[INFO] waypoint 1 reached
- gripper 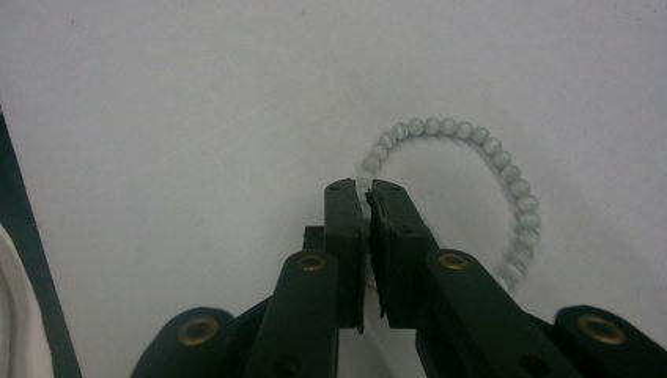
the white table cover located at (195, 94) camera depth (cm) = 13.6
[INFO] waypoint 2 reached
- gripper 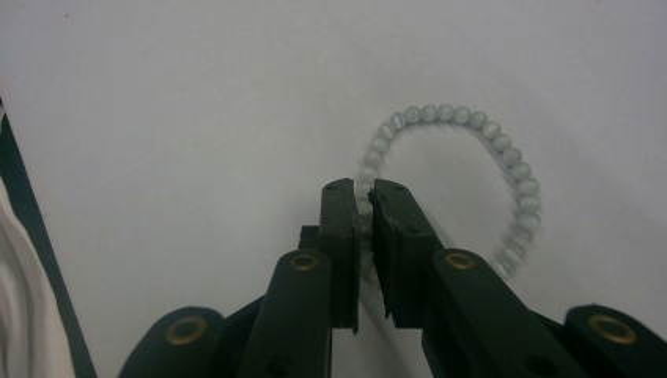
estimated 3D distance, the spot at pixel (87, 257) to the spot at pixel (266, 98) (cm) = 8.4
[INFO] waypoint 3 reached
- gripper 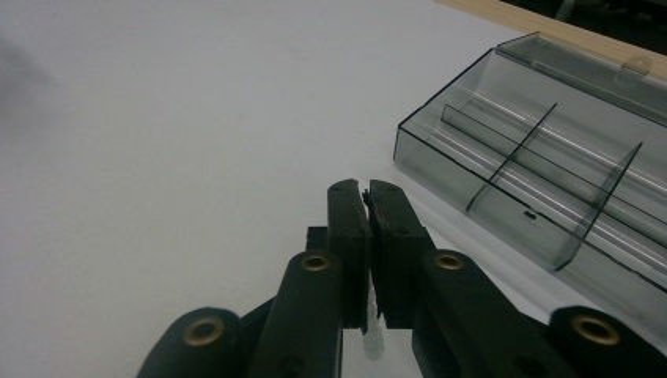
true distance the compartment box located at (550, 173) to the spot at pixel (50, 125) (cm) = 39.0
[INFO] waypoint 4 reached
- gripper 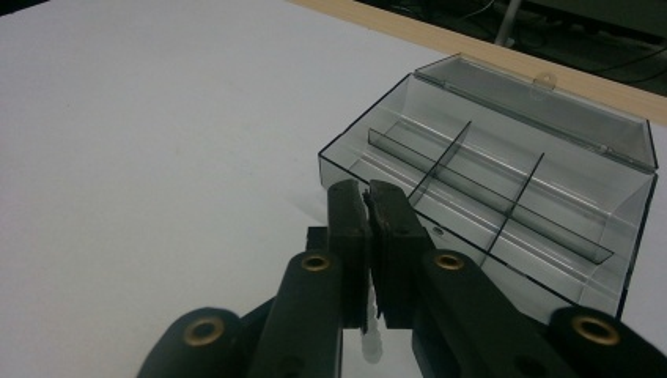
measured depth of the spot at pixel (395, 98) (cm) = 28.5
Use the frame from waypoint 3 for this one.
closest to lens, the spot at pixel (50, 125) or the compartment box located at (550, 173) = compartment box located at (550, 173)
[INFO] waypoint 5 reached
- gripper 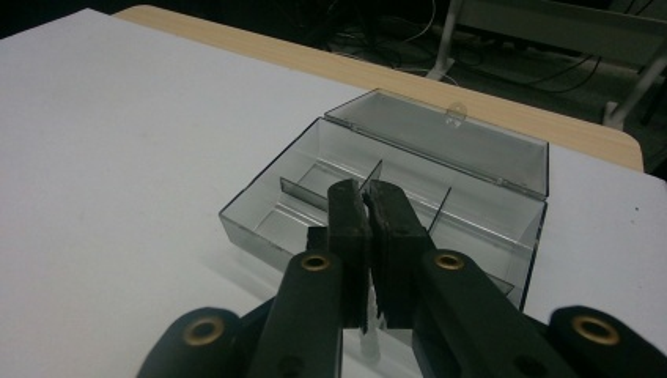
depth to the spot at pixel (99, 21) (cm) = 54.0
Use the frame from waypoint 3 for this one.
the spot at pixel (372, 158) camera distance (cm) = 26.0
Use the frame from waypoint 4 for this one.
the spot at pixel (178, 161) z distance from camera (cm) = 28.6
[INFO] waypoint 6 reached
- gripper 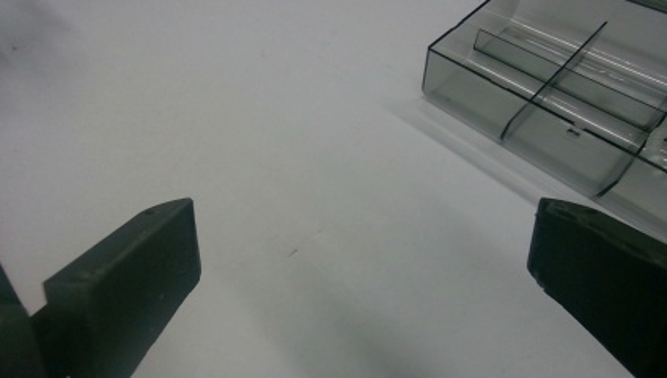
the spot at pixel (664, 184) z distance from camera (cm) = 15.3
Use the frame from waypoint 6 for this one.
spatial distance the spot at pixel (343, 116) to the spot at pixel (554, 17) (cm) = 17.6
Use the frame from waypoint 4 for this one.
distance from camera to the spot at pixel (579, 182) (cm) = 26.1
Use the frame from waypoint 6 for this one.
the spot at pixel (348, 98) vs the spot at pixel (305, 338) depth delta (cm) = 8.1
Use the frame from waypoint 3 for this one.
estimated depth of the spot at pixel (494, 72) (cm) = 27.7
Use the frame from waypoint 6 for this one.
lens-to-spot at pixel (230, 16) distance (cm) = 31.2
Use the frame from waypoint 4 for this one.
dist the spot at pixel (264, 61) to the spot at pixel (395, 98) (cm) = 17.4
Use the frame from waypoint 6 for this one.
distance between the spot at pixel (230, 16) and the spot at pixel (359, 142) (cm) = 19.0
